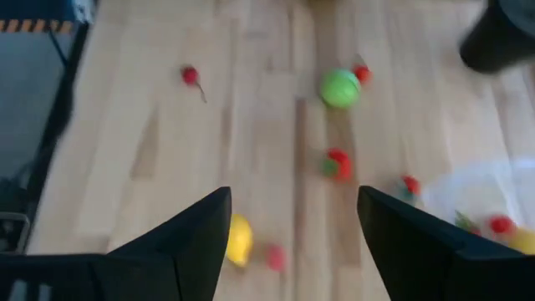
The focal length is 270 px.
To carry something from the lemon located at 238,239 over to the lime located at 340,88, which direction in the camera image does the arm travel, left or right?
right

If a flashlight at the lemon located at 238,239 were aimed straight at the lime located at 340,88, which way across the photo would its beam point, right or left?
right

